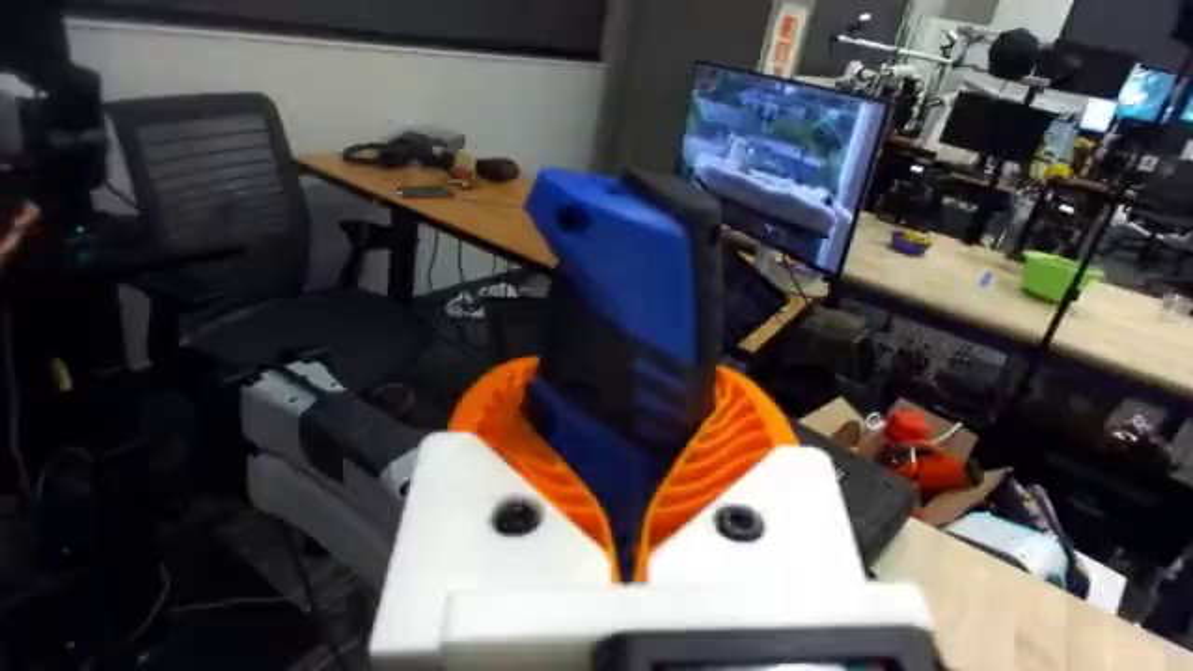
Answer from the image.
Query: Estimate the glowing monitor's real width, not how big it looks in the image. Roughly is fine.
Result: roughly 32 cm
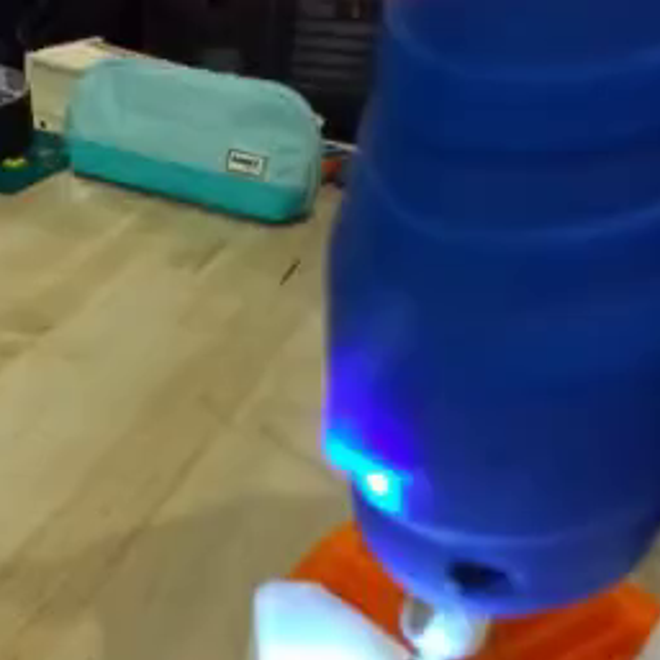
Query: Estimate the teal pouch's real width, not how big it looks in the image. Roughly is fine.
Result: roughly 10 cm
